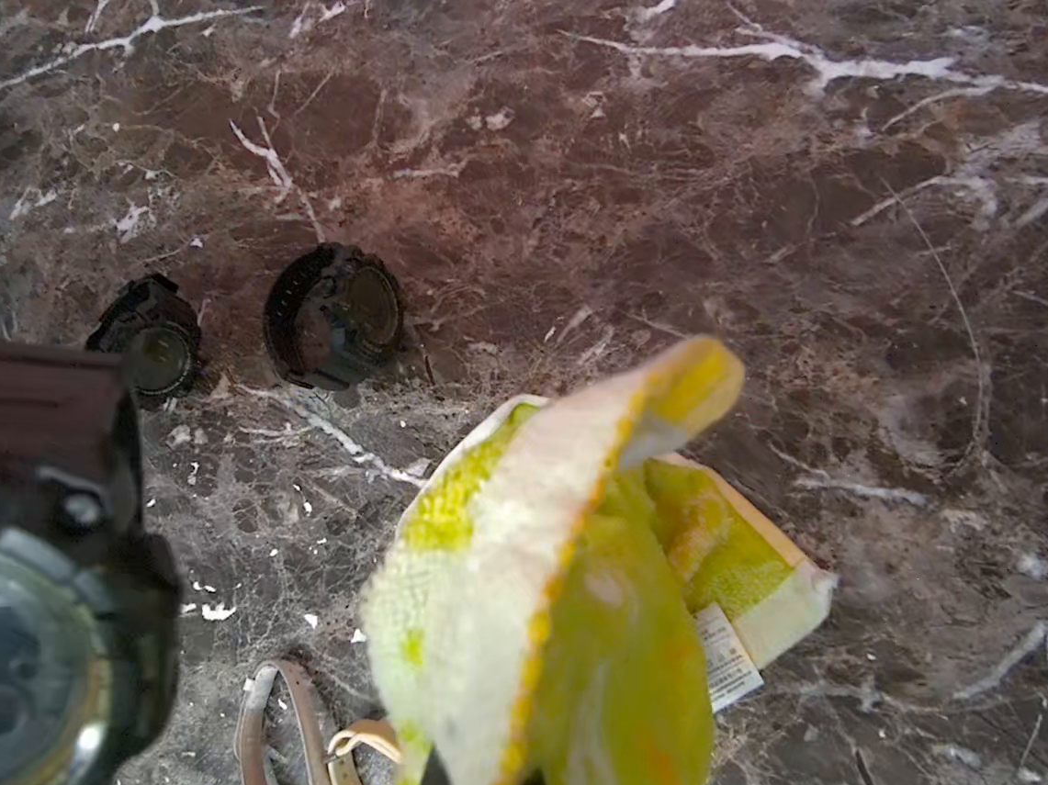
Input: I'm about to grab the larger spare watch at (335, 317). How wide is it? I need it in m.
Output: Approx. 0.079m
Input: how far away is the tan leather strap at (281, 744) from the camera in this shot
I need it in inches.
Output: Approx. 12.0in
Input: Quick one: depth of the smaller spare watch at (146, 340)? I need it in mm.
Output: Approx. 346mm
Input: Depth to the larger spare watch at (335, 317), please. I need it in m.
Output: Approx. 0.302m
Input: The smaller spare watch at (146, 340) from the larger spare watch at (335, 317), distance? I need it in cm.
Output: Approx. 12.4cm
